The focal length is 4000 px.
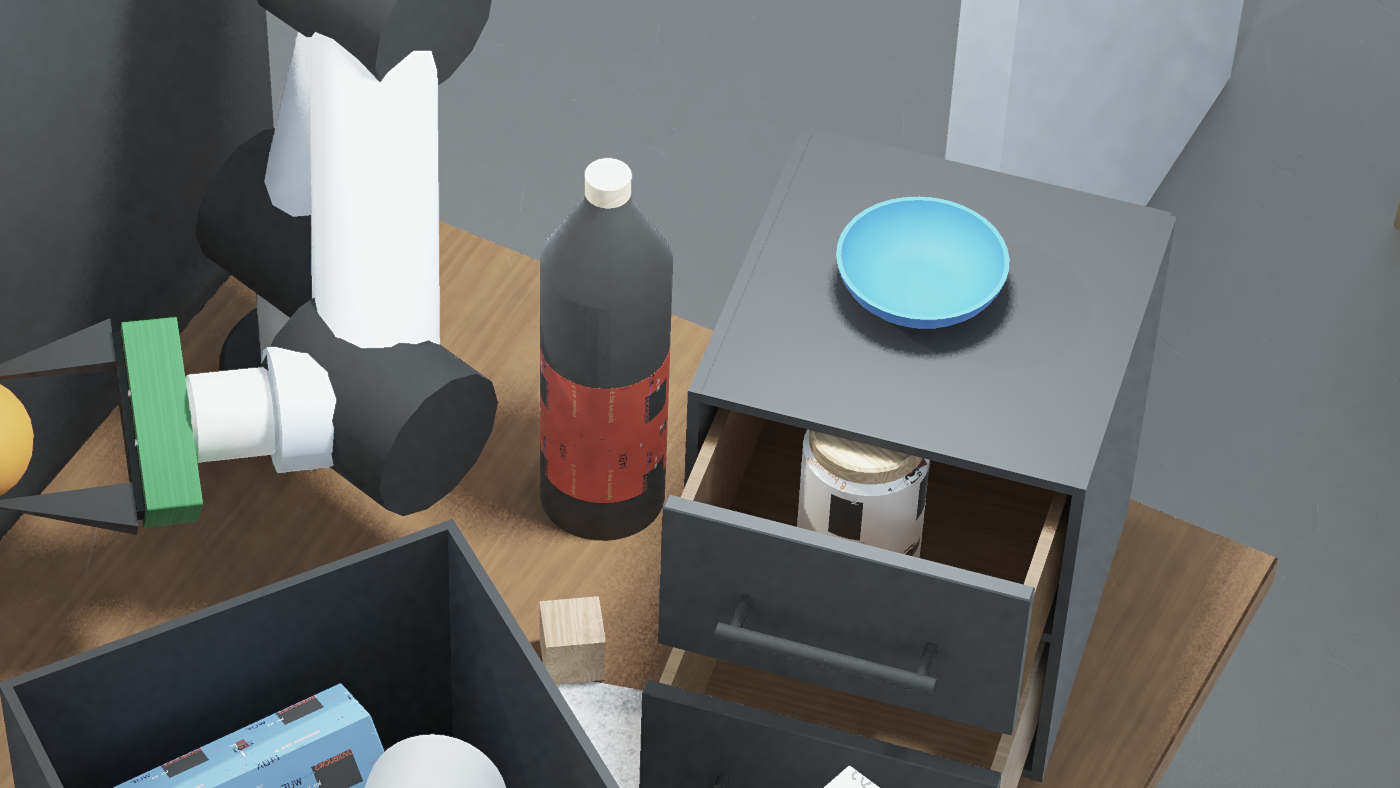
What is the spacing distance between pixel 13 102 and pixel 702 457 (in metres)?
0.54

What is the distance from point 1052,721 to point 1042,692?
41 mm

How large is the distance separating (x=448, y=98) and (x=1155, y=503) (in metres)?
0.85

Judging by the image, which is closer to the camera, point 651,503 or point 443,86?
point 651,503

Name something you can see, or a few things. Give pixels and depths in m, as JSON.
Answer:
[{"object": "bottle", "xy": [604, 362], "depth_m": 2.648}, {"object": "cube", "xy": [572, 639], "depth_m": 2.667}]

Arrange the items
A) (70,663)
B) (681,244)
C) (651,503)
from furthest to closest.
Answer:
(681,244) → (651,503) → (70,663)

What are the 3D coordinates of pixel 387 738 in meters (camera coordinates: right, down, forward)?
(-0.204, 0.225, 2.612)

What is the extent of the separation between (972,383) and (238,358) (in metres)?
0.61

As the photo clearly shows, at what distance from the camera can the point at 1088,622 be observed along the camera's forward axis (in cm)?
270.5

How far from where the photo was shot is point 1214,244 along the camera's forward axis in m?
3.92

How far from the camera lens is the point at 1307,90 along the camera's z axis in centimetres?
407.3

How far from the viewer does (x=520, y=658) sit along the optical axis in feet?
8.00

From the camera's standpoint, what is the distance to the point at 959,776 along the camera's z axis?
2474mm

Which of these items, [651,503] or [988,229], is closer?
[988,229]

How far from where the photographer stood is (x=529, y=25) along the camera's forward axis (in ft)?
13.47

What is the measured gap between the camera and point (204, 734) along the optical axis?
2.52m

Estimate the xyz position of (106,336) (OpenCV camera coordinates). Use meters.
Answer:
(-0.388, -0.038, 2.618)

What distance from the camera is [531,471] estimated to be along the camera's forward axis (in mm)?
2822
